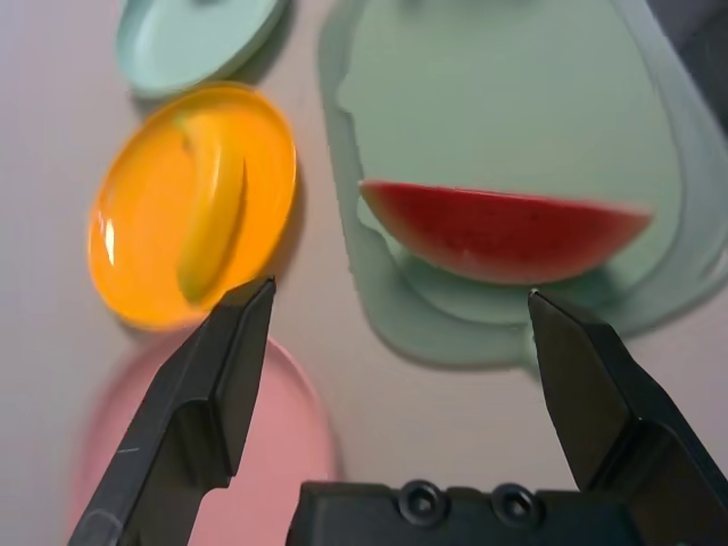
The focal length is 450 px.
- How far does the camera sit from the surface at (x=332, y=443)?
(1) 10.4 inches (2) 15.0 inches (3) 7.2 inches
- (1)
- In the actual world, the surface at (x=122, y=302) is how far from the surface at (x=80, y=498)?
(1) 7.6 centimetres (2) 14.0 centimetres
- (2)
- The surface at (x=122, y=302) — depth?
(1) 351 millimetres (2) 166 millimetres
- (1)
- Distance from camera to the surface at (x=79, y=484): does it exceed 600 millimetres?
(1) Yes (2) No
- (2)
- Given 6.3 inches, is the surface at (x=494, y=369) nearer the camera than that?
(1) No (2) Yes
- (1)
